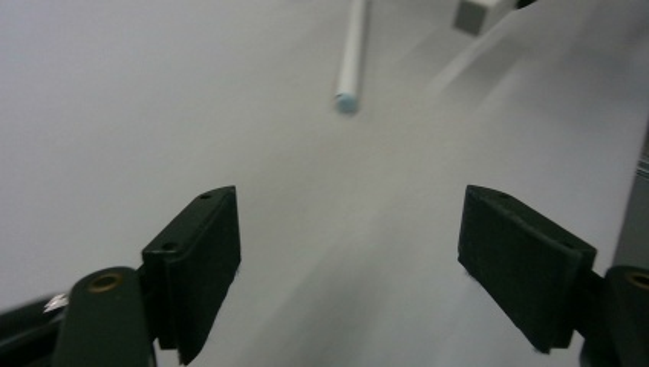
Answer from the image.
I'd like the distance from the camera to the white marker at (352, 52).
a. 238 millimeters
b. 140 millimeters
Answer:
a
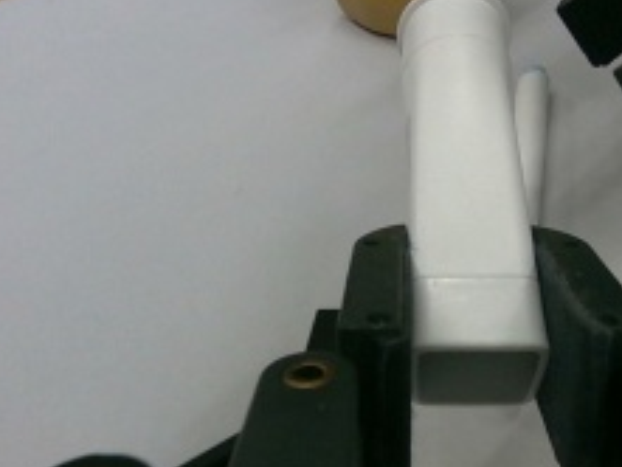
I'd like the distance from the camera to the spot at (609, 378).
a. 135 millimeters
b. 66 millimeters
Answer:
b
